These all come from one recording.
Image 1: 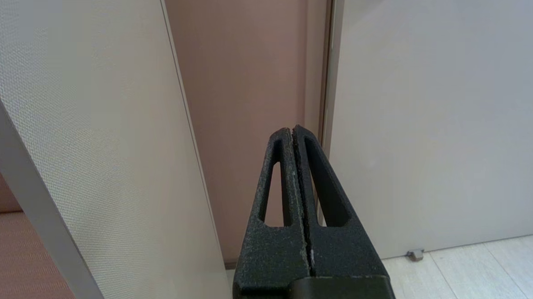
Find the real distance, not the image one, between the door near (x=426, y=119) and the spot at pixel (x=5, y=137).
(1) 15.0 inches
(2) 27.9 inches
(2)
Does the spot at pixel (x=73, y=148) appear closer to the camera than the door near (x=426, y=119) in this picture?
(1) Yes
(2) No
(1)
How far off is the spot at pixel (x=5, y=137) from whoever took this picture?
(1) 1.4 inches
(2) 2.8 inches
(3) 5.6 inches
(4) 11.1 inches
(3)
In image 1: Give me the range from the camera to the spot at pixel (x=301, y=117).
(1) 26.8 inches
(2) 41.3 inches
(1)
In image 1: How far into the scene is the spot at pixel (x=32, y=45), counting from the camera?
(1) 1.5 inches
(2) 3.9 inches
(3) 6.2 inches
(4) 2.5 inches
(3)
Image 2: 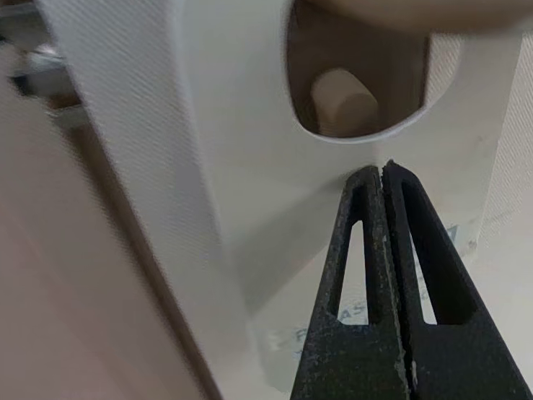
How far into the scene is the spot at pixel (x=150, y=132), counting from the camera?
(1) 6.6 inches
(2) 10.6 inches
(1)
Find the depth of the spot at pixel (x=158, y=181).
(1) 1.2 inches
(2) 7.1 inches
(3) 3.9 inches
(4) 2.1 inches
(2)
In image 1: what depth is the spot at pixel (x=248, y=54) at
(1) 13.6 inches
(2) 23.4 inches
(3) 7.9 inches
(2)
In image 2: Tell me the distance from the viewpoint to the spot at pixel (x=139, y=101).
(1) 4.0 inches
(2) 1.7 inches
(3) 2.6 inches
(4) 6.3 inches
(4)
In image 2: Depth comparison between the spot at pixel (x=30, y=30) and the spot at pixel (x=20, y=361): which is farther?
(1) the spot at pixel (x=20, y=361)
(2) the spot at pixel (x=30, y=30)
(1)
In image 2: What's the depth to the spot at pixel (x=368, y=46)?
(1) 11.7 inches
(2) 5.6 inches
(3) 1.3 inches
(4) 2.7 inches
(2)
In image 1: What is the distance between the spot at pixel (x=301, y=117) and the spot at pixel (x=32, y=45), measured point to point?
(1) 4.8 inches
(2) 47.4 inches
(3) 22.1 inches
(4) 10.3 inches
(3)
